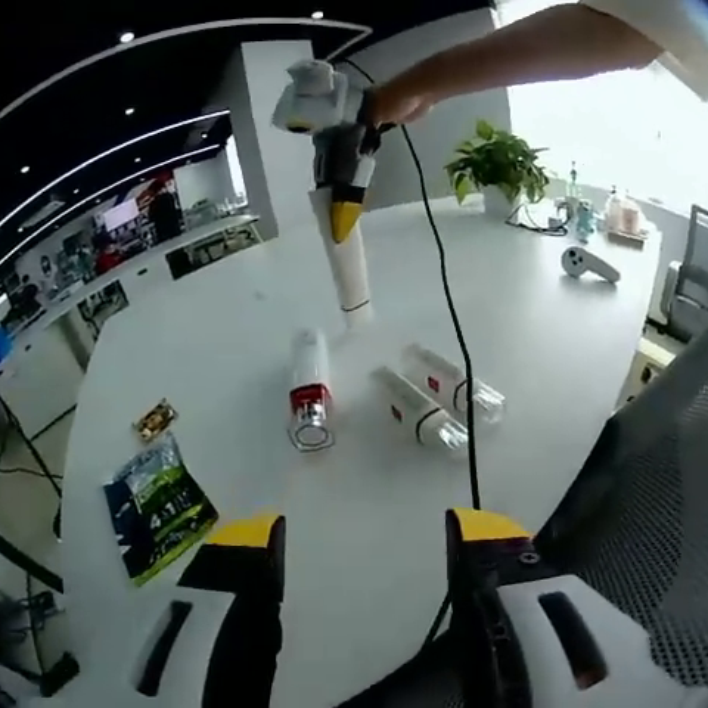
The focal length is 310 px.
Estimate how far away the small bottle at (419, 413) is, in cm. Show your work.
Real size ≈ 3.1 cm
Edges: (407, 428), (431, 400)
Size in the image = √((431 − 407)² + (428 − 400)²) = 37 px
Distance = focal length × real size / size in the image = 310 × 3.1 / 37 = 26.0 cm
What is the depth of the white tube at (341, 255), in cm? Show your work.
Real size ≈ 4.1 cm
Edges: (328, 259), (363, 249)
Size in the image = √((363 − 328)² + (259 − 249)²) = 36 px
Distance = focal length × real size / size in the image = 310 × 4.1 / 36 = 35.3 cm
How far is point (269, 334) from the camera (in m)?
0.464
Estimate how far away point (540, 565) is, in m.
0.066
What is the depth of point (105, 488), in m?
0.252
